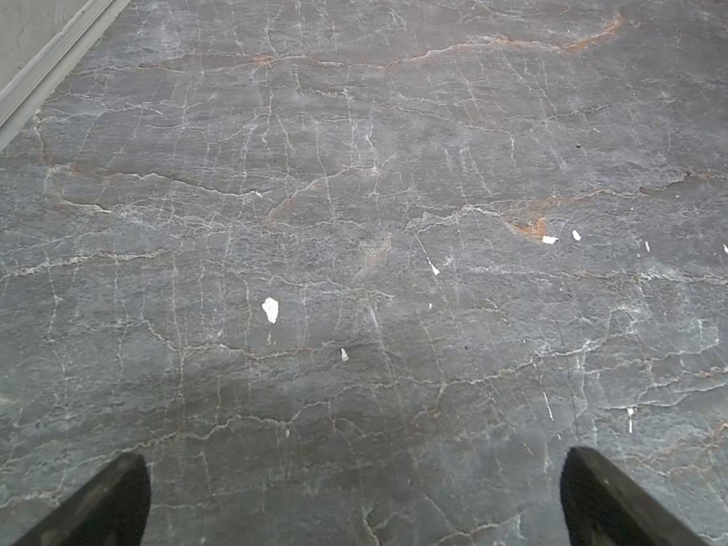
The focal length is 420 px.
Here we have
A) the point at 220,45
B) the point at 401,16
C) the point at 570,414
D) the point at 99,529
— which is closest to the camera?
the point at 99,529

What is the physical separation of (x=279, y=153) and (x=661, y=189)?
199 mm

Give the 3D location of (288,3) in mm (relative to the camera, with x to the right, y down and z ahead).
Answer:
(-53, -176, 283)

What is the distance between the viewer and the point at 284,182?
204 millimetres

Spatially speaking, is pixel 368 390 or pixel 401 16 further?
pixel 401 16

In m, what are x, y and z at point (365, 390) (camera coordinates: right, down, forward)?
(0.000, 0.039, 0.158)

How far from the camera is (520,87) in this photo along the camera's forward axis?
0.836 feet

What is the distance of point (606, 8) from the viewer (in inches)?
12.25

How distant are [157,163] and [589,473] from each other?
20.6 centimetres

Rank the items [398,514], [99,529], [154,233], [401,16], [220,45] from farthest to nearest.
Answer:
[401,16]
[220,45]
[154,233]
[398,514]
[99,529]

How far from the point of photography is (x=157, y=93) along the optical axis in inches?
8.97

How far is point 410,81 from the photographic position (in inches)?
9.82

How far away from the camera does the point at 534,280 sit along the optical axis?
188 millimetres

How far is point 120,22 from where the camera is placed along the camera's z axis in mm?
257

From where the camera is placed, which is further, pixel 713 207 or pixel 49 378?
pixel 713 207

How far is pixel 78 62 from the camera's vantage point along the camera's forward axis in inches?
9.29

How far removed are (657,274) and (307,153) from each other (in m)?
0.17

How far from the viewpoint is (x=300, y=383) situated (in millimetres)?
157

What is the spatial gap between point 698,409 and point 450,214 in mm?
118

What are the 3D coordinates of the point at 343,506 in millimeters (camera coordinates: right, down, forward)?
(-7, 68, 139)

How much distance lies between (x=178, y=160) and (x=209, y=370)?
104 millimetres

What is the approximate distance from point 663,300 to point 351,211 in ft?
0.46

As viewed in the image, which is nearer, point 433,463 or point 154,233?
point 433,463
